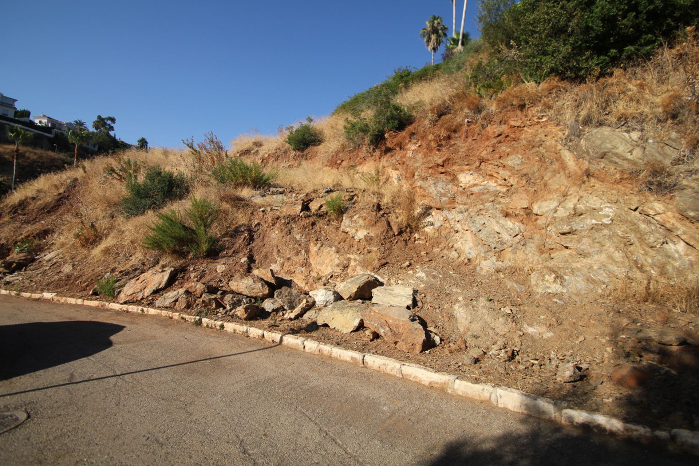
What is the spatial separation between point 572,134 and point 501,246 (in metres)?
2.58

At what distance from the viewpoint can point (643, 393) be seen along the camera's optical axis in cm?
418

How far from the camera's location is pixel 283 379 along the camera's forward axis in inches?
195

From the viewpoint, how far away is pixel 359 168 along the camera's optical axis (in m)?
12.0

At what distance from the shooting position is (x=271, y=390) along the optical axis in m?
4.61

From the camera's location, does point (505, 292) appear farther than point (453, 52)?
No

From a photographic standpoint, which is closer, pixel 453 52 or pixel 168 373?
pixel 168 373

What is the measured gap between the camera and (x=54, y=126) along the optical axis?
6506 cm

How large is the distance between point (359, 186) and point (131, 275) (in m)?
6.67

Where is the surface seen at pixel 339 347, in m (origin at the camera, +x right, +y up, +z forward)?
(-0.15, -1.83, 5.93)

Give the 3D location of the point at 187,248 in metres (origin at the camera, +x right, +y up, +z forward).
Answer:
(-4.30, -0.41, 9.81)

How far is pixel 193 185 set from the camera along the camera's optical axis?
43.9ft

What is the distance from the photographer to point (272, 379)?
16.2 feet

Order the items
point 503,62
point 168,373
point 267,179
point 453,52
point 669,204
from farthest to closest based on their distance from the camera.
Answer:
point 453,52
point 267,179
point 503,62
point 669,204
point 168,373

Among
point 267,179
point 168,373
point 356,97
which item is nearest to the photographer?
point 168,373

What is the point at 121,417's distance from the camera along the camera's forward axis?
3.82m

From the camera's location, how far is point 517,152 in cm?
809

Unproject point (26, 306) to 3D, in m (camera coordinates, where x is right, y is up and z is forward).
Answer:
(-7.52, -1.71, 8.60)

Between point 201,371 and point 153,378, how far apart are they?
1.96 ft

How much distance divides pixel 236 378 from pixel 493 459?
323cm

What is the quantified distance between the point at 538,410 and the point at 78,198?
59.7 ft

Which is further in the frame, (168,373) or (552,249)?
(552,249)

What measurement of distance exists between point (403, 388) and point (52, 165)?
112 ft
